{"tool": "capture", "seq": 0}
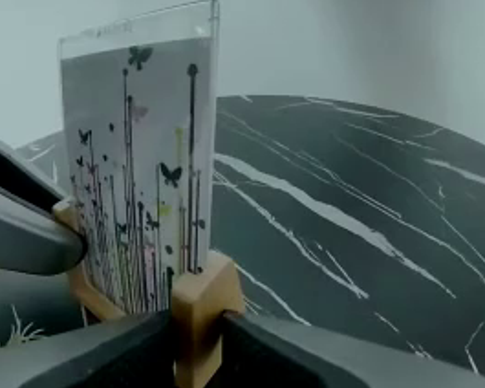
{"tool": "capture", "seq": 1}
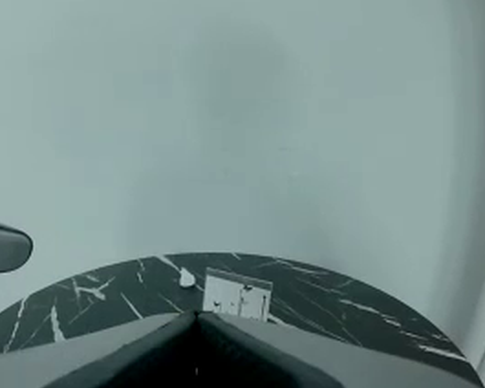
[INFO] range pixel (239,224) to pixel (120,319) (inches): 15
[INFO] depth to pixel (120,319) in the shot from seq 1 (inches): 17
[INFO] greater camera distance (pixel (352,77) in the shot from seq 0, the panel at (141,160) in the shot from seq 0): pixel (352,77) in the shot from seq 0
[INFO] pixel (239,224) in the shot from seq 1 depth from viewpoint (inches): 29
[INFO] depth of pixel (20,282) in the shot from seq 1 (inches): 29
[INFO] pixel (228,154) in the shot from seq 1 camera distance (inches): 27
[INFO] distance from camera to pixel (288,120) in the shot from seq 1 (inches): 27
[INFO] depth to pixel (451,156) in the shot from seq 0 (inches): 10
